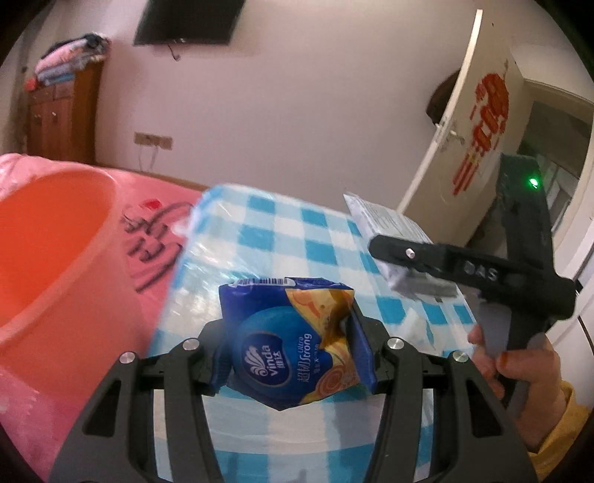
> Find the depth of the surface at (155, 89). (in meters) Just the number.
1.069
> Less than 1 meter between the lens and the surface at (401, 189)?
no
